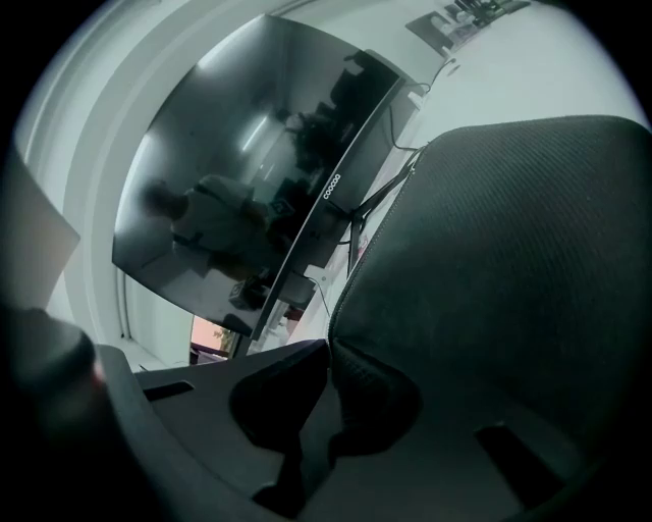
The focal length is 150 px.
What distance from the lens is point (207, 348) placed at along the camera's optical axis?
3.185ft

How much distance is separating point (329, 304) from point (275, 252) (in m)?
0.15

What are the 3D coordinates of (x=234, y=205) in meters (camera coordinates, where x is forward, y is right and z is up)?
(0.198, -0.139, 0.085)

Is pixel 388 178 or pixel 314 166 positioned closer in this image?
pixel 314 166

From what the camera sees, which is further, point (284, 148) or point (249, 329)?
point (249, 329)

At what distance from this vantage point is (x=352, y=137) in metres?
0.21

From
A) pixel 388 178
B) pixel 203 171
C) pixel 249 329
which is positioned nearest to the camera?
pixel 203 171

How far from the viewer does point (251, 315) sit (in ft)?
0.82

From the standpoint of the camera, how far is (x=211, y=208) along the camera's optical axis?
0.624ft

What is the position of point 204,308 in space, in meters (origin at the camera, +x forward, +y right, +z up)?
(0.226, -0.223, -0.080)

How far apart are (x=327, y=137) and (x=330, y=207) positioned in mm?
133

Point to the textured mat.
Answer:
(509, 255)

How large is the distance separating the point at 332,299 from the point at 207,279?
23.3 cm

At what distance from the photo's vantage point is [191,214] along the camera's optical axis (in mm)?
184

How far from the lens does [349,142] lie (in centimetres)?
21.0

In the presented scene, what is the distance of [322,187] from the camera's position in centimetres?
22.2

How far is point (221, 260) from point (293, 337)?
30.4 centimetres

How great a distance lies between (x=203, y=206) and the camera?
0.19m
